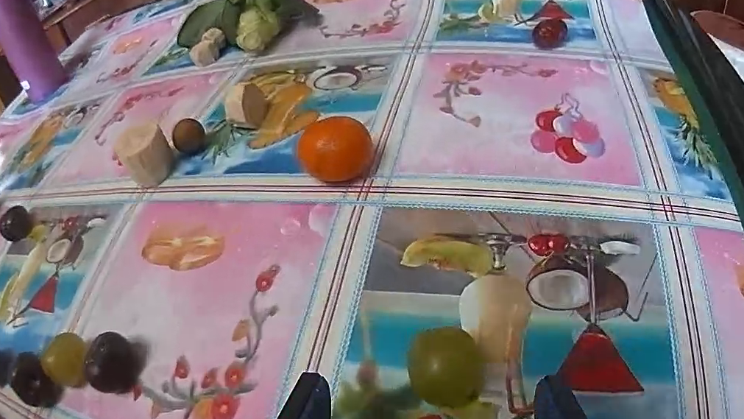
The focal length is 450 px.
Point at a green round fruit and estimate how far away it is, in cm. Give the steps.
Pixel: (444, 360)
Edges: (445, 327), (445, 406)
Span in the image = 406 - 327 = 79 px
Actual span: about 2.6 cm
Distance from the camera = focal length * actual span / span in the image = 450 * 2.6 / 79 = 14.8 cm
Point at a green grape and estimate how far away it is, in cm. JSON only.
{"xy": [64, 353], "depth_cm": 15.1}
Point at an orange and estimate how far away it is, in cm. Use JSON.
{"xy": [334, 151], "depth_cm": 19.7}
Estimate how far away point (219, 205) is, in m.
0.218
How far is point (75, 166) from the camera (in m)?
0.269
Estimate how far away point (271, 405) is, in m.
0.152
